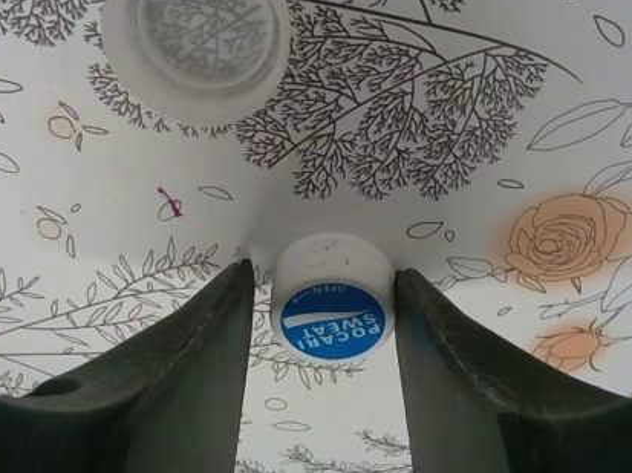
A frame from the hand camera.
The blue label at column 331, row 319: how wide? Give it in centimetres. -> approximately 2.4 cm
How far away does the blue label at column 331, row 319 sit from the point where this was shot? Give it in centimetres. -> approximately 13.8 cm
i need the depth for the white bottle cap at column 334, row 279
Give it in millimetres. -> approximately 135 mm
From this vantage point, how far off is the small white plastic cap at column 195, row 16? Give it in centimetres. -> approximately 11.5 cm
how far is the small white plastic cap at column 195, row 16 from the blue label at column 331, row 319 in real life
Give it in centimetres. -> approximately 7.2 cm
